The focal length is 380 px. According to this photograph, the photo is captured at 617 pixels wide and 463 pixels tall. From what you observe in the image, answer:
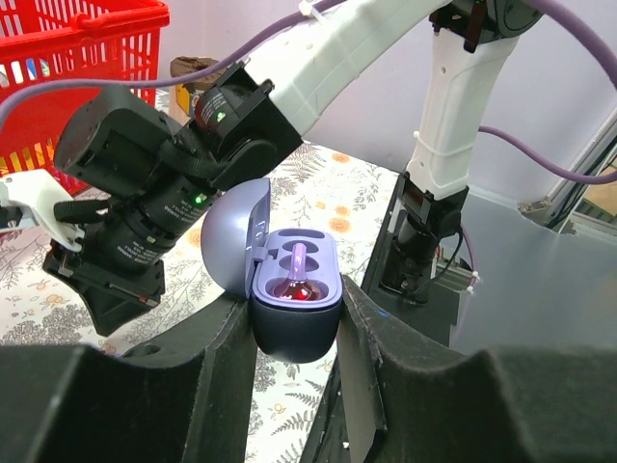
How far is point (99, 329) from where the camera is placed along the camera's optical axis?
1.205ft

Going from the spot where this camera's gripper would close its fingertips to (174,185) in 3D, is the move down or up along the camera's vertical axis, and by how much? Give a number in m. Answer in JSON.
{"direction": "up", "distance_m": 0.056}

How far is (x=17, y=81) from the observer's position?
404 mm

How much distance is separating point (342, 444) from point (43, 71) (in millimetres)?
523

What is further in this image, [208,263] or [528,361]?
[208,263]

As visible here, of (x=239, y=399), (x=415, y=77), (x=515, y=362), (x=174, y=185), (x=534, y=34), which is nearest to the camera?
(x=515, y=362)

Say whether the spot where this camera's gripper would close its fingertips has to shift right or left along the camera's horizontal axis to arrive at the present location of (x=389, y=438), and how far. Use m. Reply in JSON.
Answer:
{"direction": "right", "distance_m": 0.017}

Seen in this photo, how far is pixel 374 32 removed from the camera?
0.922 ft

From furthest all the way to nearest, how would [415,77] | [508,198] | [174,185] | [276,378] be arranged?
[508,198]
[415,77]
[276,378]
[174,185]

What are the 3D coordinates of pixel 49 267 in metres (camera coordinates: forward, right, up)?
(0.297, -0.199, -0.026)

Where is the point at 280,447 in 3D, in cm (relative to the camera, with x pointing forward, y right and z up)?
(35.9, -2.0, -20.3)

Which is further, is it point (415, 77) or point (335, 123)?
point (335, 123)

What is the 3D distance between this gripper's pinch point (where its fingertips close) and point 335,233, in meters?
0.457

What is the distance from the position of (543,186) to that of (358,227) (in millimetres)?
418

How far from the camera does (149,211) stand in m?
0.298

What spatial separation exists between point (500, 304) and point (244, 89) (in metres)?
0.481

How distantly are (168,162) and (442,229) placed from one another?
1.199 feet

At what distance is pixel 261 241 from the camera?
128 millimetres

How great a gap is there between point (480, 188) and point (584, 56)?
27.9 centimetres

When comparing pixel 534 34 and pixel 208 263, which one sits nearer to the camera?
pixel 208 263

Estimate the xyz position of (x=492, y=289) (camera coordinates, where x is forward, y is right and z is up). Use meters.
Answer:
(0.575, 0.293, -0.084)

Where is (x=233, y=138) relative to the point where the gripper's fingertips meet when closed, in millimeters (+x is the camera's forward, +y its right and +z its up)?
(128, -48, 89)

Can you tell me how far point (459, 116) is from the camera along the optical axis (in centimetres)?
38.9

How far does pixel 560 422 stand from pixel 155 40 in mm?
626

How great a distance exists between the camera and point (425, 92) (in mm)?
723

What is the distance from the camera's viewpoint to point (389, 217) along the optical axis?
66.3cm

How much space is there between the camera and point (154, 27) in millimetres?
513
